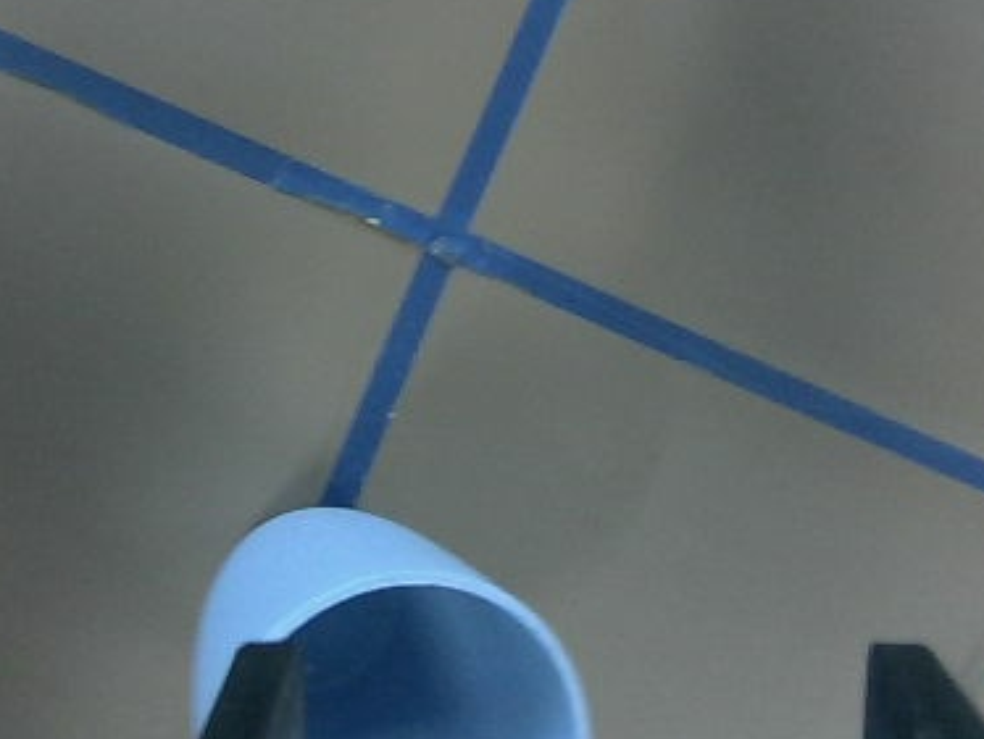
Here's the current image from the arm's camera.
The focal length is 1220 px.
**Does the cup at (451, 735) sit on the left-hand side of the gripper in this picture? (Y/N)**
Y

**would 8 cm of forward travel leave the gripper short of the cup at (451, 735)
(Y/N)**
Y

